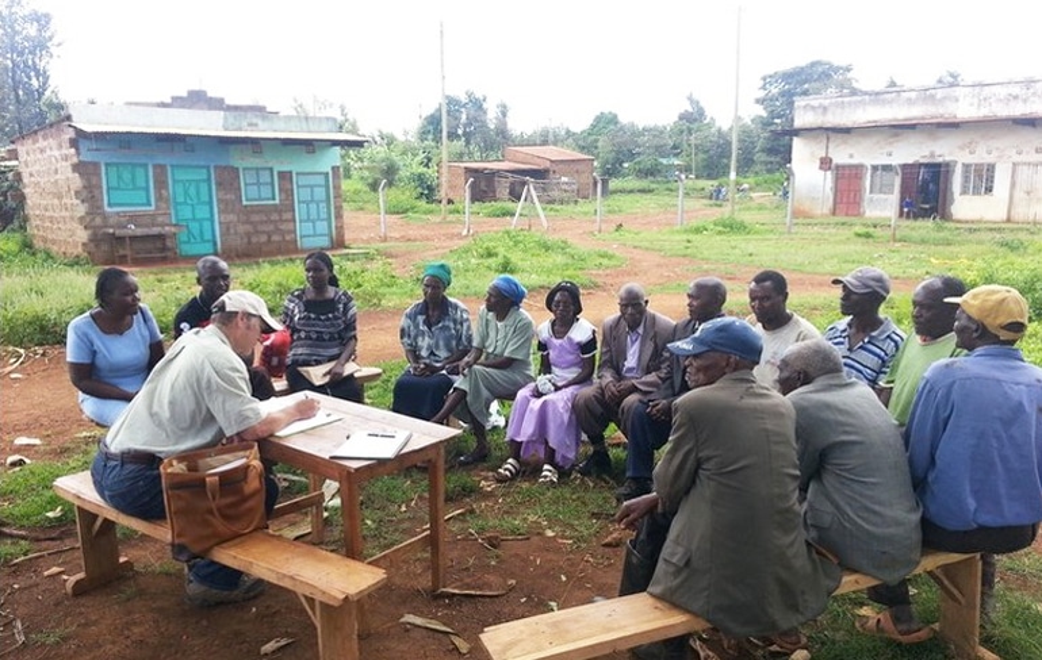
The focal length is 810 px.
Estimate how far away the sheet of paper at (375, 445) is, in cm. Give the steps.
Edge pixels: (330, 457), (411, 434)
Actual size ≈ 39.4 cm
Size in pixels = √((411 − 330)² + (457 − 434)²) = 84 px
Distance from the camera = focal length × actual size ÷ size in pixels = 810 × 39.4 ÷ 84 = 379.9 cm
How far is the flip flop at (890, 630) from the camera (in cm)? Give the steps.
Edge pixels: (857, 616), (931, 638)
Actual size ≈ 33.8 cm
Size in pixels = √((931 − 857)² + (638 − 616)²) = 77 px
Distance from the camera = focal length × actual size ÷ size in pixels = 810 × 33.8 ÷ 77 = 355.6 cm
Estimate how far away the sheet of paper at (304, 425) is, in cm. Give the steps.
Edge pixels: (275, 435), (336, 414)
Actual size ≈ 33.0 cm
Size in pixels = √((336 − 275)² + (435 − 414)²) = 65 px
Distance from the camera = focal length × actual size ÷ size in pixels = 810 × 33.0 ÷ 65 = 411.2 cm
